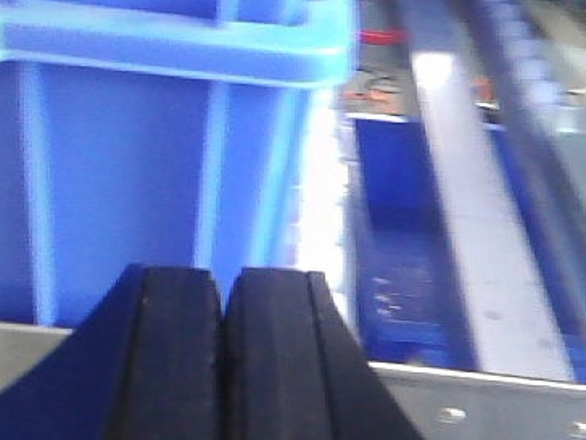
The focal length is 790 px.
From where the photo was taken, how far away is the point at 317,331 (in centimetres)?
10.1

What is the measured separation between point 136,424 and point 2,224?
25.1 centimetres

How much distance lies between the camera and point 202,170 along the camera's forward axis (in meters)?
0.293

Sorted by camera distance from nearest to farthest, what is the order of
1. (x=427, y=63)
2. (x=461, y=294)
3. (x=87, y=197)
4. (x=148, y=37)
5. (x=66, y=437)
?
1. (x=66, y=437)
2. (x=148, y=37)
3. (x=87, y=197)
4. (x=461, y=294)
5. (x=427, y=63)

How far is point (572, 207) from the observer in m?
0.491

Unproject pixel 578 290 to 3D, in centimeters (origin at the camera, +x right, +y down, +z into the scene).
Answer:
(14.7, 3.6, 43.8)

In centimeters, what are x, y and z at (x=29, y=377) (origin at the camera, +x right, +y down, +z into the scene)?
(-2.8, 1.7, 8.4)

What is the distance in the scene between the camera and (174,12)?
25.6 centimetres

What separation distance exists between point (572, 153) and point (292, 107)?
30.6cm

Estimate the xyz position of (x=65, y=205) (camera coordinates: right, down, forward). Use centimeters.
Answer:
(-9.0, -0.5, 30.6)

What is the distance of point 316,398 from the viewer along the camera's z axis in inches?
3.46

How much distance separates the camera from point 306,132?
0.307 m

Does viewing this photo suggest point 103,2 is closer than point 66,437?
No

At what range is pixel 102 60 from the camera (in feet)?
0.828

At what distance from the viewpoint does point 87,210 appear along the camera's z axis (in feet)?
1.008

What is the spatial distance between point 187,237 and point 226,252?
18 mm

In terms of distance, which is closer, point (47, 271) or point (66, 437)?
point (66, 437)

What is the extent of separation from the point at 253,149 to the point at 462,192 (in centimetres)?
20.8

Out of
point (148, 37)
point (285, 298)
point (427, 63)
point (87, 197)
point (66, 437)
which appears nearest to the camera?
point (66, 437)

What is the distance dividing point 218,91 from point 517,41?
1.512 feet

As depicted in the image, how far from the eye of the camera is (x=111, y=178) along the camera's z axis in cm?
29.7

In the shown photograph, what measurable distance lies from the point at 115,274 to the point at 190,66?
0.114 m
